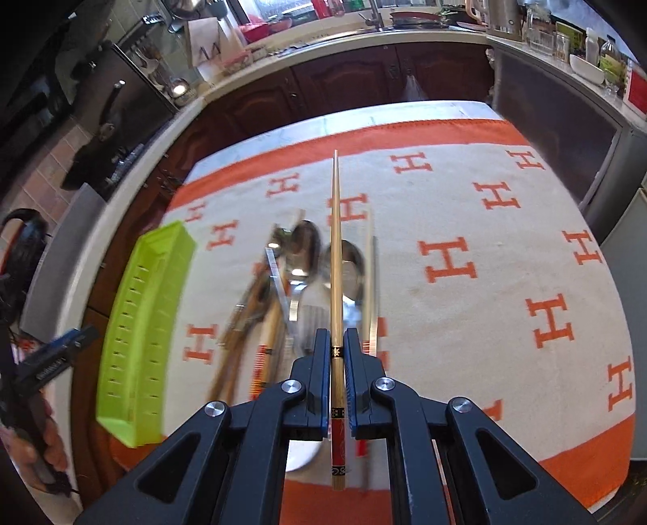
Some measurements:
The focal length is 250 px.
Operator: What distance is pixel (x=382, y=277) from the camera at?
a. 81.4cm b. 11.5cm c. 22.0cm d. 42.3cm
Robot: c.
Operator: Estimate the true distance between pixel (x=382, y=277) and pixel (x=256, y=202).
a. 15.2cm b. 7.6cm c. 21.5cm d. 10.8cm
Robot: c.
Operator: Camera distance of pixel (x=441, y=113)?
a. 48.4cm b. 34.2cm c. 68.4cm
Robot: b.
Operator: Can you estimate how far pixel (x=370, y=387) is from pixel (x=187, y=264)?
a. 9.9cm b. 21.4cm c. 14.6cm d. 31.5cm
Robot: d.
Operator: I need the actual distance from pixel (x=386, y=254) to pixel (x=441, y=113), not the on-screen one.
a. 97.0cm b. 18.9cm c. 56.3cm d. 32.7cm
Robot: d.
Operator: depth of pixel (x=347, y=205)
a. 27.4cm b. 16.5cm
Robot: a.
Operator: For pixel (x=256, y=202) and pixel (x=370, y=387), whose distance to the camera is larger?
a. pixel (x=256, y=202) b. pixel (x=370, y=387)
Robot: a.
